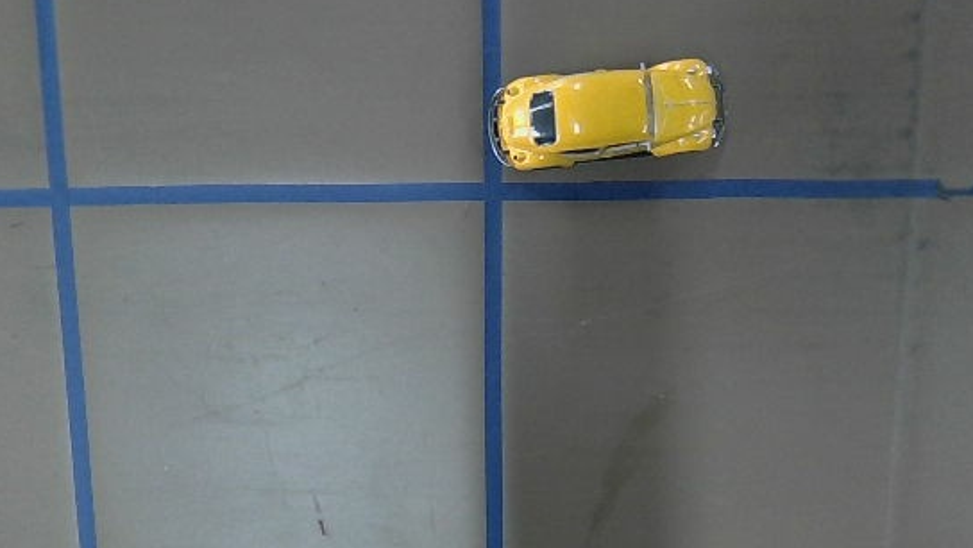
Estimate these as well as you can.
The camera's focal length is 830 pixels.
What's the car's width in cm?
4.5
Guess how far the car is from the lens. Use cm.
42.3
How long is the car in reality in cm?
12.3
